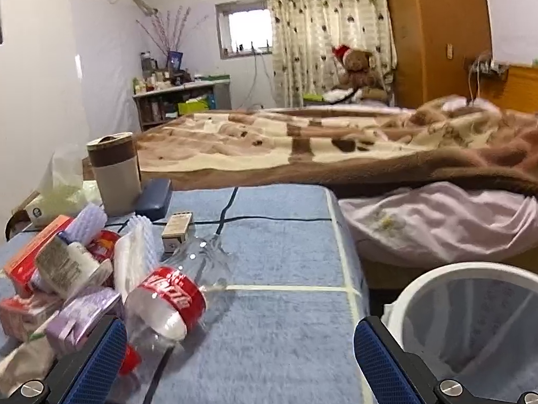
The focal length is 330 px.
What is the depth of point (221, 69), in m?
2.646
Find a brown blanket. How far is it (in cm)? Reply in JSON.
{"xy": [198, 142], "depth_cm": 119.5}
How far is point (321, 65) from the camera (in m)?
2.415
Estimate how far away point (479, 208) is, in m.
0.559
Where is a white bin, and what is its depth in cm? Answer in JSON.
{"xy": [500, 330], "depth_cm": 28.5}
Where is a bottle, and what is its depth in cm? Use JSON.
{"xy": [163, 308], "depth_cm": 24.6}
